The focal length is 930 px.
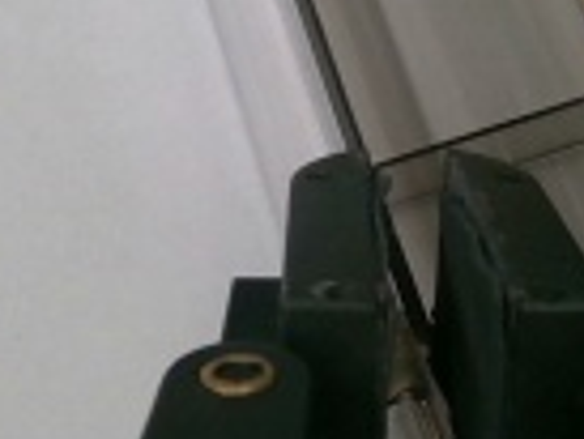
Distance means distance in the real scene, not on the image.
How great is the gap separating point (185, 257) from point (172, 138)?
0.019m

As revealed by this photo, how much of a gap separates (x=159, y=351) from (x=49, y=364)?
16 mm

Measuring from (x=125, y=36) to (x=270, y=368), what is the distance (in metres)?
0.093

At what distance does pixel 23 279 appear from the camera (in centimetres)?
13.9

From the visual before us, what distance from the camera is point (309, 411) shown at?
0.065 meters

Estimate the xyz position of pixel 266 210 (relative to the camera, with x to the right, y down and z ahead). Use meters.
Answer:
(-0.004, -0.001, 0.139)

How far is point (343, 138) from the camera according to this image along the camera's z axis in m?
0.137

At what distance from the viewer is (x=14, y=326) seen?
0.449 feet

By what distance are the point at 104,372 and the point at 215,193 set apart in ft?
0.100

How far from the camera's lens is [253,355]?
0.071m

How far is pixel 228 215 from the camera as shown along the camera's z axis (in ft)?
0.457

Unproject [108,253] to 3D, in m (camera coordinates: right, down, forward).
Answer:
(-0.027, 0.005, 0.139)

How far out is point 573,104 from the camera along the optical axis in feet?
0.456

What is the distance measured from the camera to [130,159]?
0.470 feet

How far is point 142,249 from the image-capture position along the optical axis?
13.9 cm

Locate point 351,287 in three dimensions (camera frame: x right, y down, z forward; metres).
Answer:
(0.005, 0.005, 0.076)
